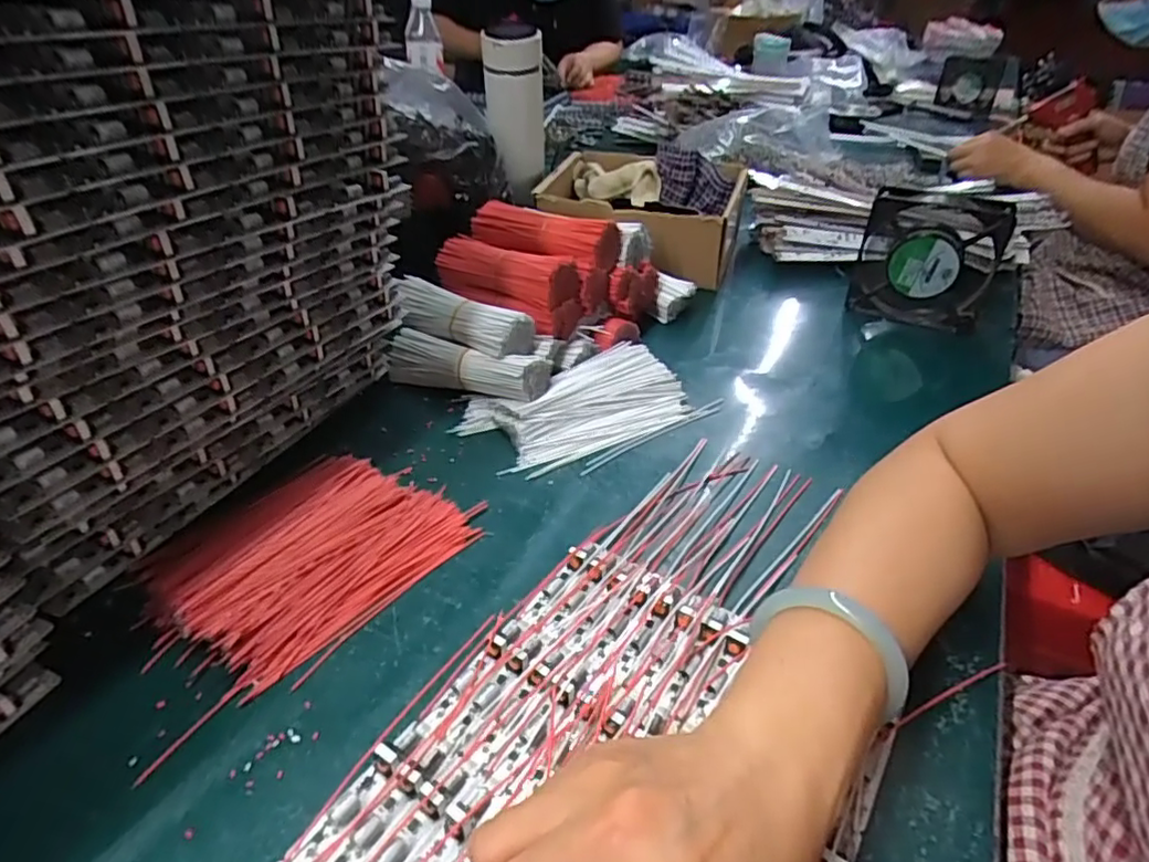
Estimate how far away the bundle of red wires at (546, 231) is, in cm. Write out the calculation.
Edges: (471, 222), (621, 249)
Physical size ≈ 14.1 cm
Size in pixels = sqrt((621 - 471)^2 + (249 - 222)^2) = 152 px
Focal length ≈ 640 px
Distance = focal length * physical size / size in pixels = 640 * 14.1 / 152 = 59.4 cm
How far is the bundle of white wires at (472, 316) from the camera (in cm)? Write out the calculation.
Edges: (397, 297), (534, 344)
Physical size ≈ 12.4 cm
Size in pixels = sqrt((534 - 397)^2 + (344 - 297)^2) = 145 px
Distance = focal length * physical size / size in pixels = 640 * 12.4 / 145 = 54.7 cm
